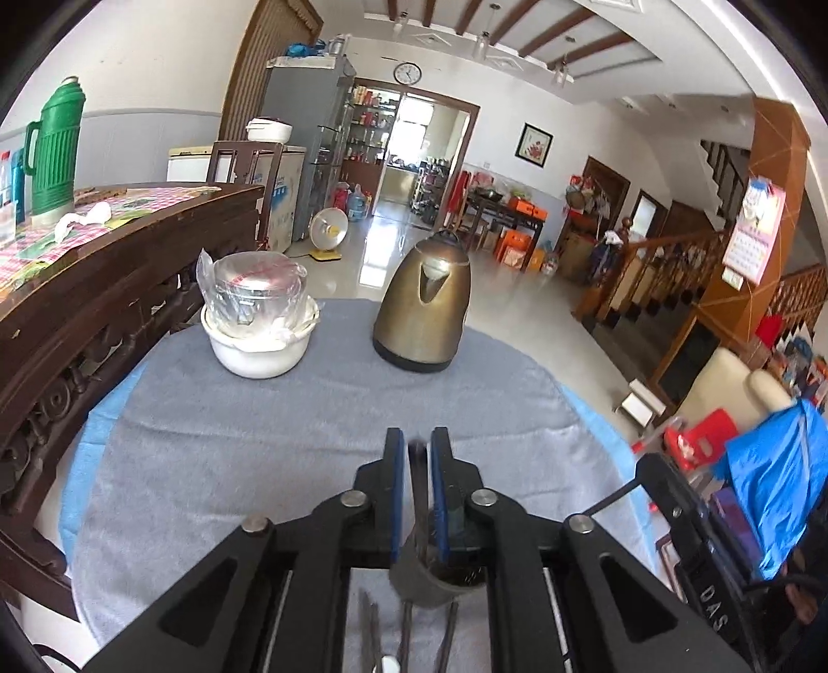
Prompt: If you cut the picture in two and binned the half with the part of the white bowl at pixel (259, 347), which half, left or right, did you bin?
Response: Left

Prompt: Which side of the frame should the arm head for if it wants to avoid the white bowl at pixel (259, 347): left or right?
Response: Right

